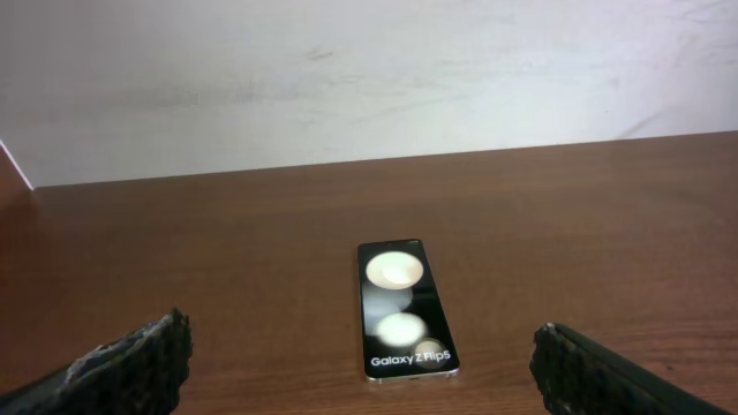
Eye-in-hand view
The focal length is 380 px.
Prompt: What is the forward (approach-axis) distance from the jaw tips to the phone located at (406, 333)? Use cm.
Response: Approximately 15.7 cm.

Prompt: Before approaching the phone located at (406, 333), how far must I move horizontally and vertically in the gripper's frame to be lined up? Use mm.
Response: It's 31 mm right and 152 mm down in the gripper's frame.

